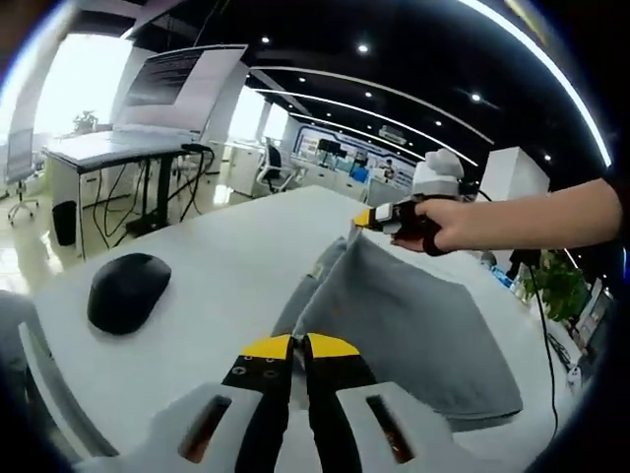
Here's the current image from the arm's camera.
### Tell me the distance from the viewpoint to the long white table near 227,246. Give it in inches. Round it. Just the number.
11

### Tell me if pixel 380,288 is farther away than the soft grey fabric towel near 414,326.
yes

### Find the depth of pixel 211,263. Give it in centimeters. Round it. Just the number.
23

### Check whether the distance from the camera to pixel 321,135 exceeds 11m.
no

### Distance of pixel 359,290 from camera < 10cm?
no

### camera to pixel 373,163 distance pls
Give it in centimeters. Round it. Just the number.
550

